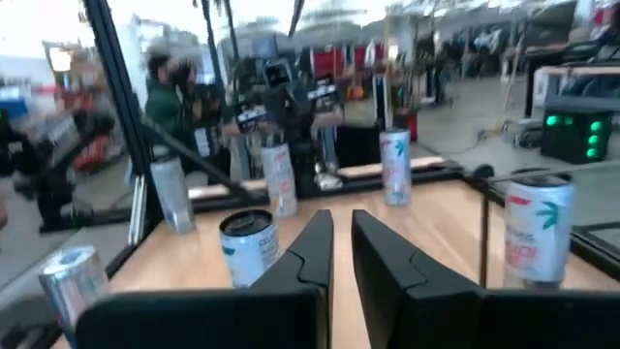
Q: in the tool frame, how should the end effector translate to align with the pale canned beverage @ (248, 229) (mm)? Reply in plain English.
That's 68 mm to the left and 97 mm down.
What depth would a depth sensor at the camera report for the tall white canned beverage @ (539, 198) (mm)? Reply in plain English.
Roughly 308 mm from the viewpoint.
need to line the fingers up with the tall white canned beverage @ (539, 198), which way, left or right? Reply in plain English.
Easy: right.
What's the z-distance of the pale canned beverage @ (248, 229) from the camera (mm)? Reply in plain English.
Roughly 297 mm.
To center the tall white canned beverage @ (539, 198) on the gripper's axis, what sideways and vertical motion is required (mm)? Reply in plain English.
The in-plane displacement from the gripper axis to the tall white canned beverage @ (539, 198) amounts to 216 mm to the right and 74 mm down.
